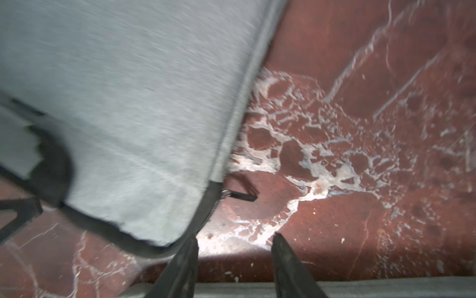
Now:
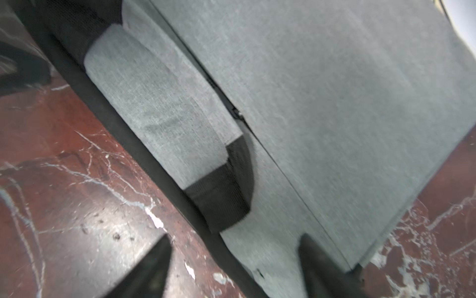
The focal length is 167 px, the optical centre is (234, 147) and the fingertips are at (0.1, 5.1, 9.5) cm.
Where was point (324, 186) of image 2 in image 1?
[130, 126]
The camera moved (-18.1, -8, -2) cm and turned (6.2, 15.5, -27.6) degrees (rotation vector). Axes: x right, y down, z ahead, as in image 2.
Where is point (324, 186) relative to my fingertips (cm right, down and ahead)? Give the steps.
In image 1: (130, 126)
Lens distortion: small
Corrected for the turn = (130, 126) rotated by (-6.2, -15.5, 27.6) degrees = (83, 74)
Parallax in x = 83 - 324 = -241 px
Pixels from centre = 83 - 234 = -151 px
Depth = (focal length * move right - pixels from centre * move ahead) / parallax = (167 * (-18.1) - (-151) * (-2)) / (-241) = (-3022.7 - 302) / (-241) = -3324.7 / (-241) = 13.8 cm
Right of the camera ~ 7.5 cm
Down from the camera ~ 3.0 cm
Offset = (right, down, depth) - fingertips = (7.5, 3.0, 13.8) - (0.1, 5.1, 9.5) = (7.4, -2.1, 4.3) cm
If I closed now, would that point be between the fingertips? no
